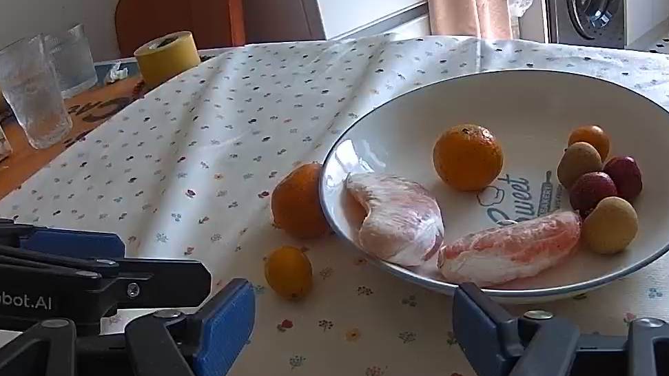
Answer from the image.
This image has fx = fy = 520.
Operator: For the yellow tape roll at (169, 55) and the small orange fruit at (468, 158) to be equally far from the camera by moving only the yellow tape roll at (169, 55), should the yellow tape roll at (169, 55) go away from the camera or toward the camera?
Robot: toward the camera
Operator: A graduated filter darkens the photo progressively toward its top edge. Which of the small orange fruit at (468, 158) or the yellow tape roll at (169, 55) gets darkened more?
Robot: the yellow tape roll
Operator: If the small orange fruit at (468, 158) is nudged a bit to the right in the camera view, does the horizontal gap between it and the yellow tape roll at (169, 55) shrink?
Robot: no
Operator: Would the small orange fruit at (468, 158) lead if the yellow tape roll at (169, 55) and the small orange fruit at (468, 158) got reeled in toward the camera together?
Robot: yes
Operator: Which side edge of the image is the yellow tape roll at (169, 55) not nearer to than the small orange fruit at (468, 158), left or right?
Robot: right
